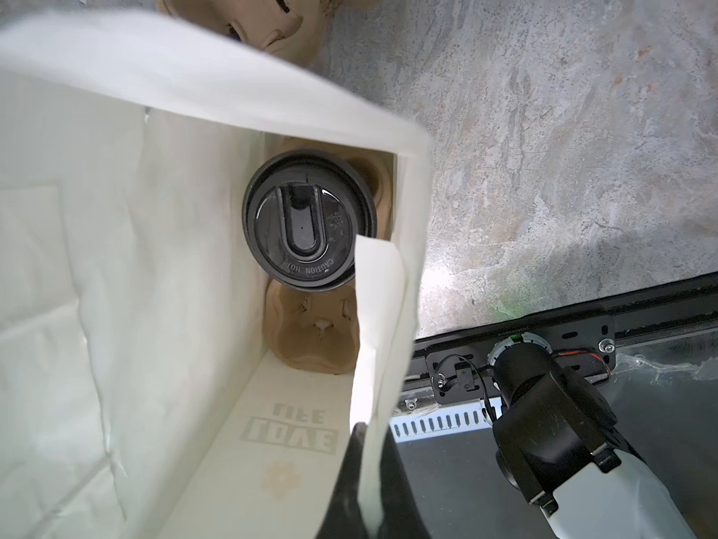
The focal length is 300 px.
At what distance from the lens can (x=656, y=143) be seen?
0.905ft

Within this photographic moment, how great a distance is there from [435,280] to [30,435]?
301 millimetres

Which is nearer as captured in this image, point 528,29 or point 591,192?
point 528,29

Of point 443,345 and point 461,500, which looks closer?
point 443,345

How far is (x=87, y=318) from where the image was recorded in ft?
0.40

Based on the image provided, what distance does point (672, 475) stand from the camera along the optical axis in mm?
374

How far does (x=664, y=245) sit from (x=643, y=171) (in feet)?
0.25

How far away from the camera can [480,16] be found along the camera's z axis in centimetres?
26.0

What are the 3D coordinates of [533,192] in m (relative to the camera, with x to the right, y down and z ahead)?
(0.174, -0.072, 0.297)

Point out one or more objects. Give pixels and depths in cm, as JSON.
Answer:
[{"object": "paper bag", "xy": [20, 234], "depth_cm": 9.1}]

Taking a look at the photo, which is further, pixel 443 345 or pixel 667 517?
pixel 443 345

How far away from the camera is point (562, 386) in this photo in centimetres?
26.2

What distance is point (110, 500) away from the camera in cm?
14.0

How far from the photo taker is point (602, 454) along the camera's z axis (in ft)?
0.67

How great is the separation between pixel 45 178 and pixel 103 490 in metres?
0.12

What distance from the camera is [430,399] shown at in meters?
0.36

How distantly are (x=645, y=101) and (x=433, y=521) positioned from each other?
1.716ft

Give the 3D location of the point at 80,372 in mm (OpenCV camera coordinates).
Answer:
(-110, 38, 122)
